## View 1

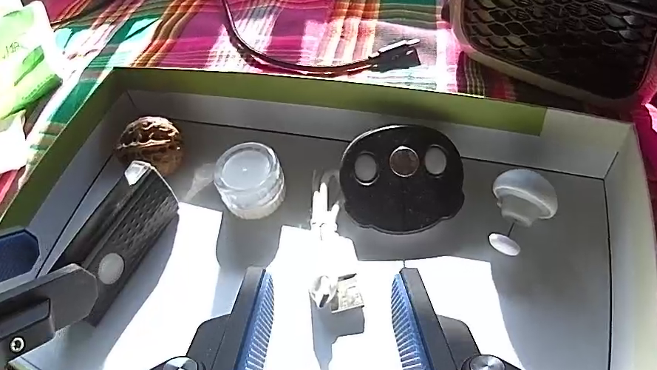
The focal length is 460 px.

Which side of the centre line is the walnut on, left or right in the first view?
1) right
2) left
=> 2) left
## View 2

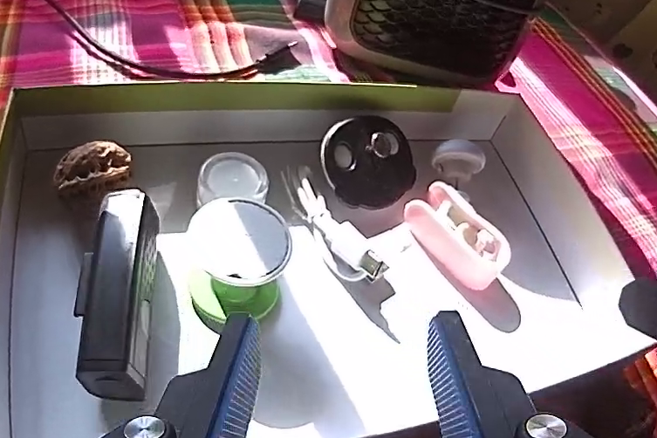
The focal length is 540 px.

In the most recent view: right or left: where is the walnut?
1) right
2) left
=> 2) left
